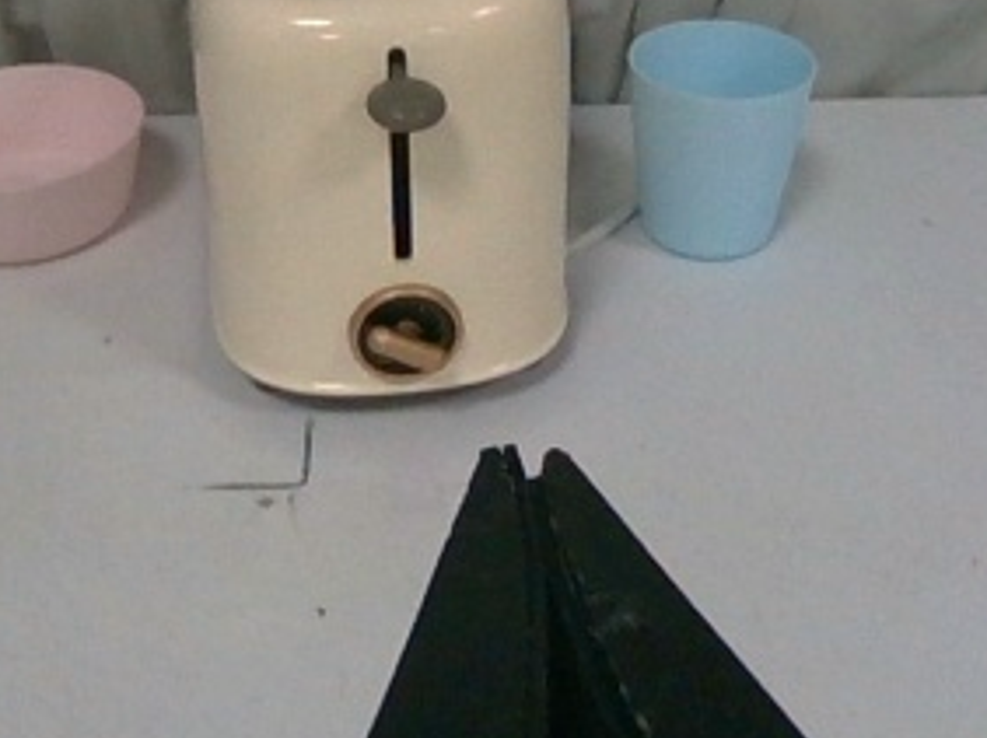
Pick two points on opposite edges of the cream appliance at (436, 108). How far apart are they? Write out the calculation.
Actual size ~ 12.1 cm
Edge pixels: (201, 108), (565, 108)
Size in the image = 565 - 201 = 364 px
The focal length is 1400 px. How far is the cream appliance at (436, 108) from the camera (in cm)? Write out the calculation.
Distance = focal length * actual size / size in the image = 1400 * 12.1 / 364 = 46.5 cm
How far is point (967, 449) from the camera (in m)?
0.48
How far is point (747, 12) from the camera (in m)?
0.66
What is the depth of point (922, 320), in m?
0.55
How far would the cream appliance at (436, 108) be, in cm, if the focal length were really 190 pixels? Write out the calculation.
Distance = focal length * actual size / size in the image = 190 * 12.1 / 364 = 6.3 cm
